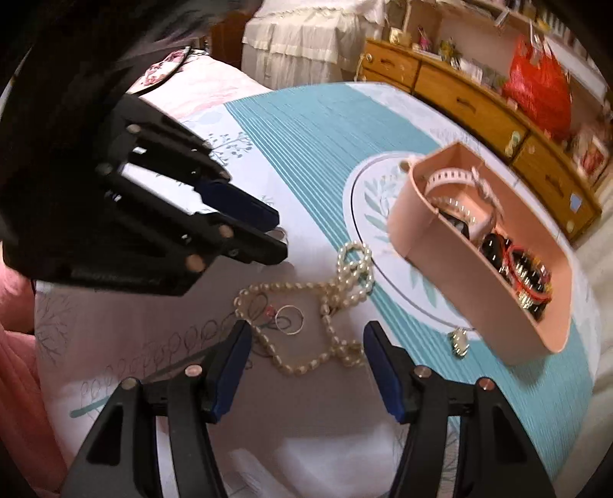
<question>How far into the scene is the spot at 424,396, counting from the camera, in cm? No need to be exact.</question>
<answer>6</answer>
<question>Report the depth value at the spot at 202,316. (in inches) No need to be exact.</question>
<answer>5</answer>
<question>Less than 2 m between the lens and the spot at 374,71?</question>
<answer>yes</answer>
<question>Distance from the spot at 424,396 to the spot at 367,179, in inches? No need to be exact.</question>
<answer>7</answer>
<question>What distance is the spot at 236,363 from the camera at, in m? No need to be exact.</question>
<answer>0.09</answer>
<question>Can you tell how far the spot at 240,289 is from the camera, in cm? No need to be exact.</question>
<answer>14</answer>
